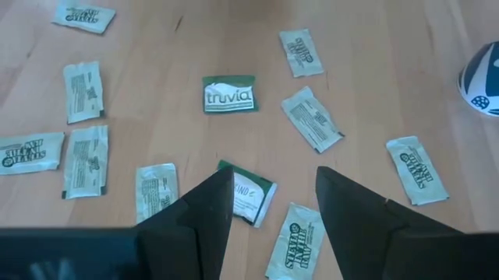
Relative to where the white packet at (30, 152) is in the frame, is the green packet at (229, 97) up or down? up
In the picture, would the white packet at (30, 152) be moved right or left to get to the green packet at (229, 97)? right
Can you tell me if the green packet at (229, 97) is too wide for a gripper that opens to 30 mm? yes
